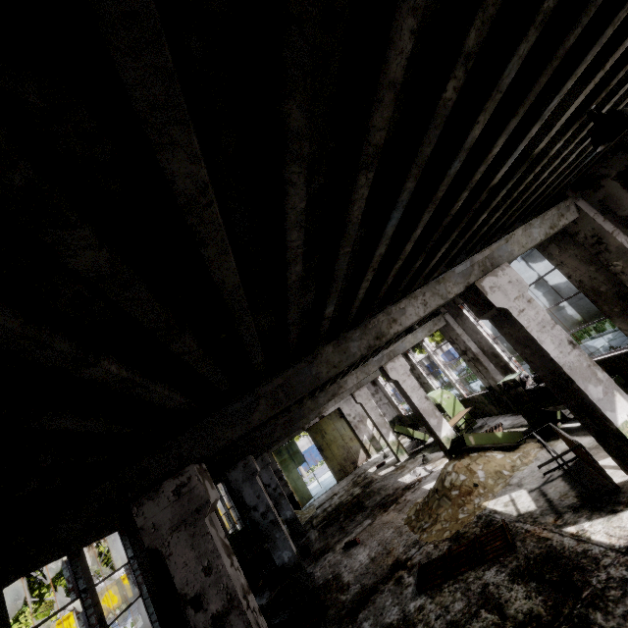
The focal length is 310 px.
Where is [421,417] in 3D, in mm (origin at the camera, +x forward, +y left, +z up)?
(10578, -3620, -3487)

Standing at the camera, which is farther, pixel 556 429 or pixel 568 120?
pixel 556 429

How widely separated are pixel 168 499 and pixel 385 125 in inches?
179

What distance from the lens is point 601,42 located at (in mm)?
2303

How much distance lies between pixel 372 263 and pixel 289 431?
45.4 feet

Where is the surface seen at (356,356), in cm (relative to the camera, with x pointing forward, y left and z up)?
(490, -67, -67)

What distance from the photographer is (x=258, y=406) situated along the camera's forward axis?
4461 millimetres

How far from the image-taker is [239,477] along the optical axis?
9.32 metres

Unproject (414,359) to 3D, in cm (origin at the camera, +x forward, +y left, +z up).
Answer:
(1631, -523, -237)

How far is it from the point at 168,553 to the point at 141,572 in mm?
6012

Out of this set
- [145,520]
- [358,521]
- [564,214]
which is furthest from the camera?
[358,521]

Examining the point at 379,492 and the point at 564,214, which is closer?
the point at 564,214

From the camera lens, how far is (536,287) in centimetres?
1944

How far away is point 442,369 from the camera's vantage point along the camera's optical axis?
14.3 meters

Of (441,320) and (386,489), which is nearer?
(441,320)

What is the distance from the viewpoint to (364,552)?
8.77 m

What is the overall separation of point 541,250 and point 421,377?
995 cm

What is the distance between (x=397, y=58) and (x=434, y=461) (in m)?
13.5

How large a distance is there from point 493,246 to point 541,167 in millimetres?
1565

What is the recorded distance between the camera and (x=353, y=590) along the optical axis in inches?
290

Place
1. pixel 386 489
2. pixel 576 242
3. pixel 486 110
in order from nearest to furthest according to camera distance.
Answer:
pixel 486 110 < pixel 576 242 < pixel 386 489

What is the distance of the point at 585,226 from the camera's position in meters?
6.41

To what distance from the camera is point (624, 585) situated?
3.70 m
